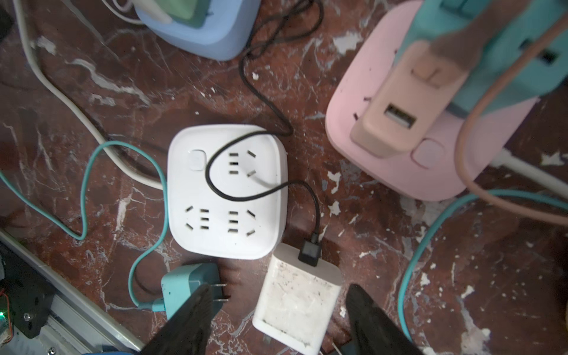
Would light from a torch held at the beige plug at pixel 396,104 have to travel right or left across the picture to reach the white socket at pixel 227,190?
left
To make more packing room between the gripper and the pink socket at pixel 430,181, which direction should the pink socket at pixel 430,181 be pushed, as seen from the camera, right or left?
right
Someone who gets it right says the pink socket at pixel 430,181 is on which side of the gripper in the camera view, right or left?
right
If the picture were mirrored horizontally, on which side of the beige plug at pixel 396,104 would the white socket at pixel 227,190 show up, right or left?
right
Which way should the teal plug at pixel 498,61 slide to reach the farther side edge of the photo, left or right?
left
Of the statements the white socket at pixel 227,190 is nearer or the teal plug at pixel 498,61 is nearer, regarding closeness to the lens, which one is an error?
the white socket is nearer
